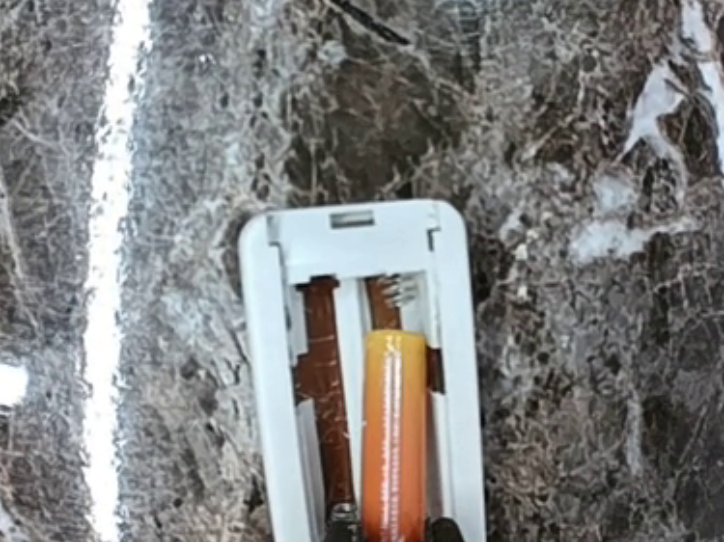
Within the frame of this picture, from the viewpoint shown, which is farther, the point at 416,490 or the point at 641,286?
the point at 641,286

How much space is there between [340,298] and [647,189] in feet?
0.209

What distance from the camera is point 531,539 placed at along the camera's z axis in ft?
0.415

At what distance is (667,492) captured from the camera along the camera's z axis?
12.6 centimetres

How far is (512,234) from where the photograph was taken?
0.399 feet

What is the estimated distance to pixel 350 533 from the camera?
8.9 cm

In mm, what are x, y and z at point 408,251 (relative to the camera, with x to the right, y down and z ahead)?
(7, -3, 103)

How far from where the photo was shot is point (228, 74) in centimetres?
11.9

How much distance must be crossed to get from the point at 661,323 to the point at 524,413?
0.033 m

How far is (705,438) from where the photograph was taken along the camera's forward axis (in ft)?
0.412

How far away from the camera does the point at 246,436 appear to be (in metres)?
0.124

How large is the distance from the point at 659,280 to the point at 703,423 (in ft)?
0.110

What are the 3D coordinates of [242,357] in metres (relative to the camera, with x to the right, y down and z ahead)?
(-0.022, 0.016, 0.123)

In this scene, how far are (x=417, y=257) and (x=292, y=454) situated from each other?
0.037 metres

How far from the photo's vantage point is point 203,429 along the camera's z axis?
0.124 meters

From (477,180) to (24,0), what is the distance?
0.100 m

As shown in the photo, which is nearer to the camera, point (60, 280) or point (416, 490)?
point (416, 490)

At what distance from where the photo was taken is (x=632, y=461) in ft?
0.412

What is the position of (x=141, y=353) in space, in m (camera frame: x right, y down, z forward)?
(-0.042, 0.016, 0.123)

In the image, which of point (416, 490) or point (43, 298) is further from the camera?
point (43, 298)

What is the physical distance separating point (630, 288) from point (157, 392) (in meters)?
0.094
